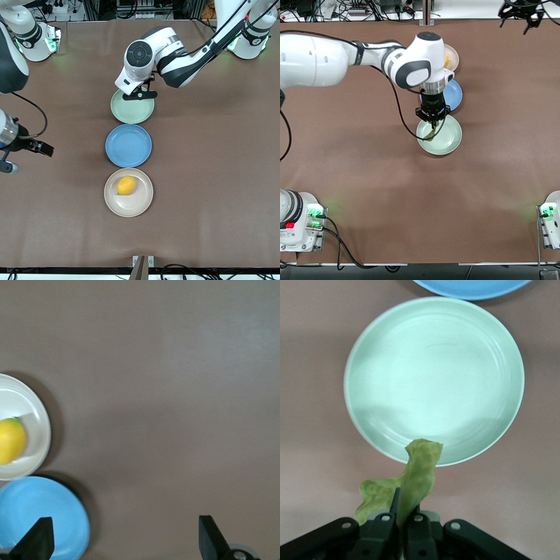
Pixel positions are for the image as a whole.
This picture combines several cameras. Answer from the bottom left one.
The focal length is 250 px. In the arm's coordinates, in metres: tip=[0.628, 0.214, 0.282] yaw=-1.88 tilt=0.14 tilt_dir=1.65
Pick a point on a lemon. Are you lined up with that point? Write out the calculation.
Lemon: pixel (4, 441)
Where the gripper would land: (157, 435)
Gap right in the image ≈ -0.254 m
Gap up in the image ≈ -0.001 m
Image right, in the arm's axes = (cos(yaw), sin(yaw)) = (cos(-1.88), sin(-1.88)) = (-0.304, -0.953)
Image up, in the arm's axes = (-sin(yaw), cos(yaw)) = (0.953, -0.304)
Move = gap right · image right + gap up · image up = -0.254 · (-0.304, -0.953) + (-0.001) · (0.953, -0.304) = (0.076, 0.242) m
Goal = tip + move = (0.628, 0.214) + (0.076, 0.242) = (0.704, 0.456) m
Length of the move = √(0.076² + 0.242²) = 0.254 m
Lined up (within 0.02 m)? 0.254 ≥ 0.02, so no
